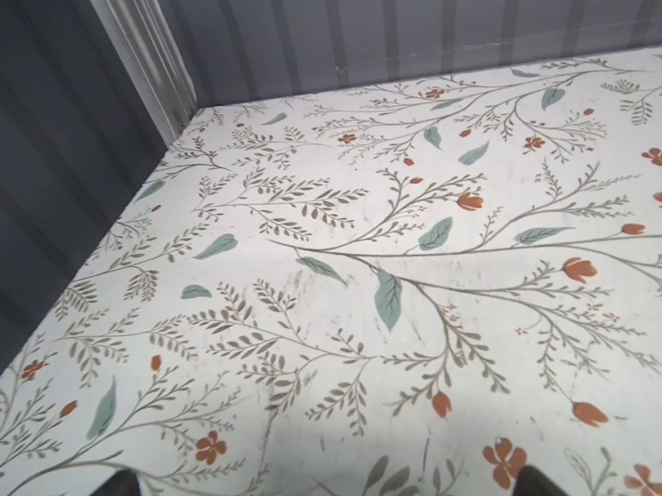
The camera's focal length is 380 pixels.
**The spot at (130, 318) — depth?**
0.235 m

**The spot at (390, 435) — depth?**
0.159 m

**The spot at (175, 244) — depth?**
0.278 m

